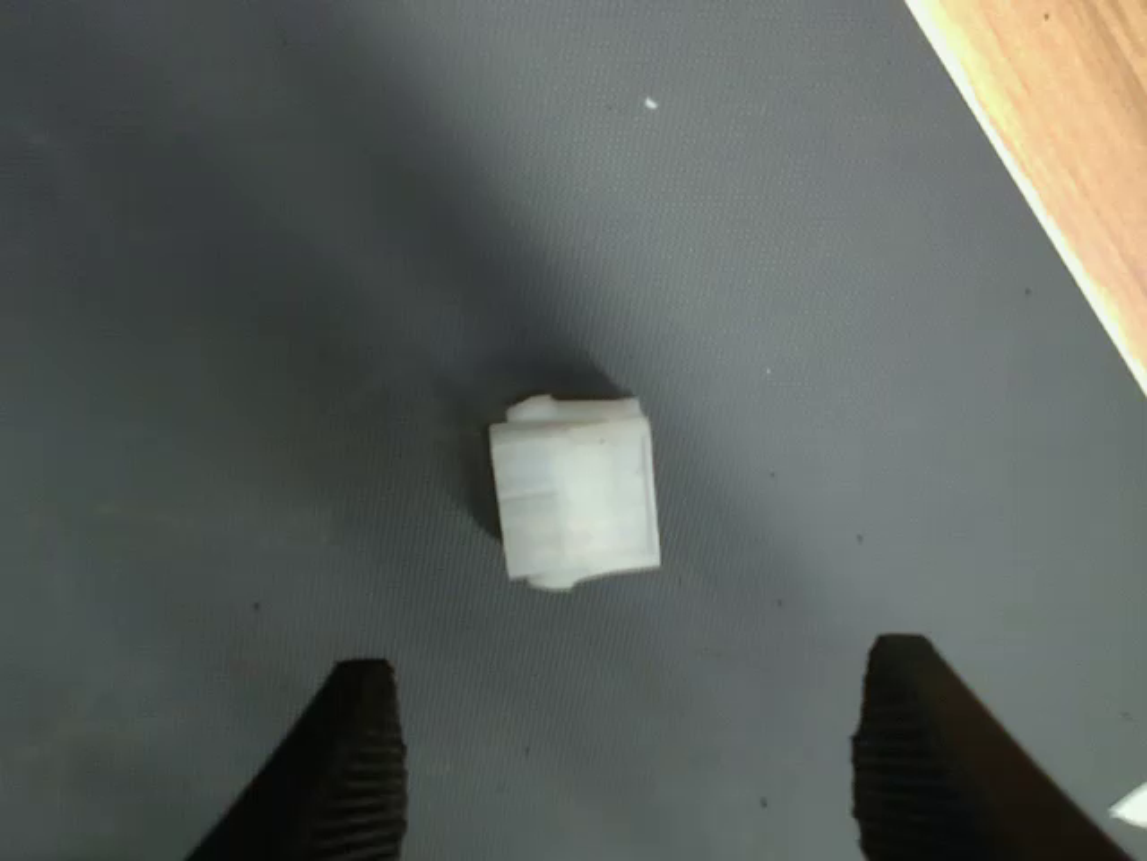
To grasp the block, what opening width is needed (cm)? 2.4
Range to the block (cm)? 16.3
